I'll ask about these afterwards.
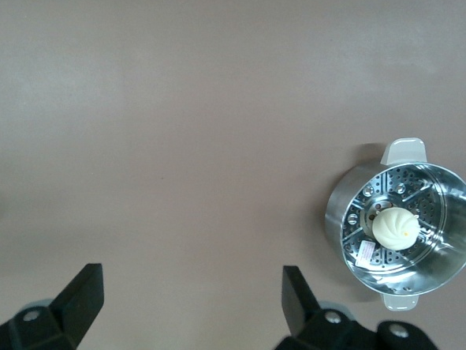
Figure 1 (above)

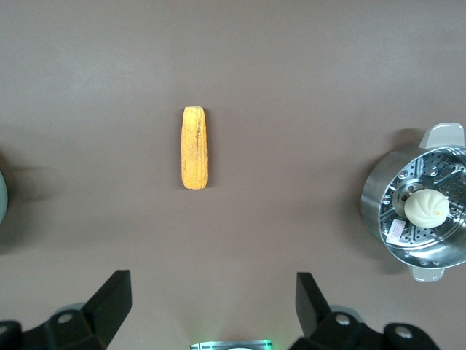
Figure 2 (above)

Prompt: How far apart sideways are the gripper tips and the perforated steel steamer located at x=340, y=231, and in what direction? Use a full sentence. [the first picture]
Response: Compared with the fingertips, the perforated steel steamer located at x=340, y=231 sits off to the side by 22.9 cm to the right.

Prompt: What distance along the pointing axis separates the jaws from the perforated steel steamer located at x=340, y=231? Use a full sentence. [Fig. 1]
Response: The remaining forward travel before the fingers are even with the perforated steel steamer located at x=340, y=231 is 34.8 cm.

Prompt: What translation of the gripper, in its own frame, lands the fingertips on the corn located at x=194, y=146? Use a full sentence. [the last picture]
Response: The end effector reaches the corn located at x=194, y=146 with its fingertips after moving 5.9 cm to the left, 7.2 cm up and 36.2 cm forward.

